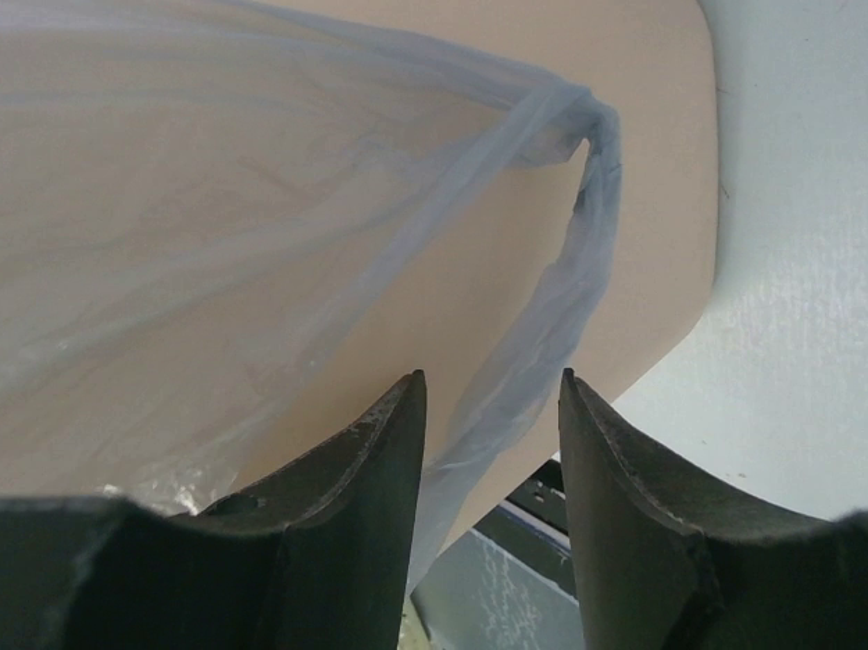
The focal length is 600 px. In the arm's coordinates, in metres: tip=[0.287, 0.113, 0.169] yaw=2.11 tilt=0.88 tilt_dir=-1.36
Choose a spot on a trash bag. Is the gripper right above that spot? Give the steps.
Trash bag: at (195, 157)
Spot straight below the gripper: (792, 202)
Offset right in the image: about -0.043 m
Offset up in the image: about 0.057 m
Image right, in the arm's axes = (cos(yaw), sin(yaw)) = (cos(2.11), sin(2.11)) = (-0.513, 0.858)
Image up, in the arm's axes = (-sin(yaw), cos(yaw)) = (-0.858, -0.513)
Move = offset right * image right + offset up * image up = -0.043 * (-0.513, 0.858) + 0.057 * (-0.858, -0.513) = (-0.027, -0.066) m
New position = tip + move = (0.287, 0.113) + (-0.027, -0.066) = (0.260, 0.047) m
Distance to move = sqrt((-0.027)^2 + (-0.066)^2) = 0.071 m
Lined up (within 0.02 m)? 0.071 >= 0.02, so no
